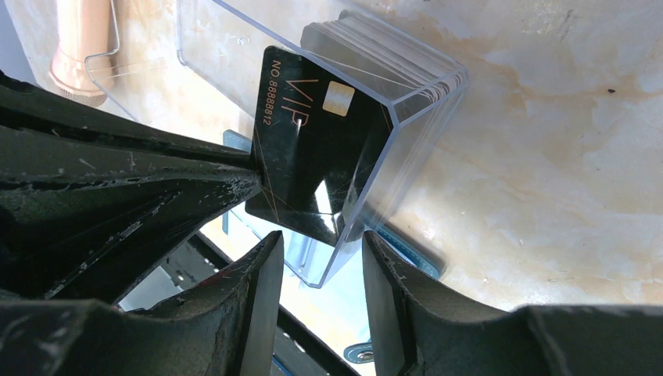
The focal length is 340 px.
the dark VIP card measured width: 4.9 centimetres
distance from camera to the dark VIP card: 12.2 centimetres
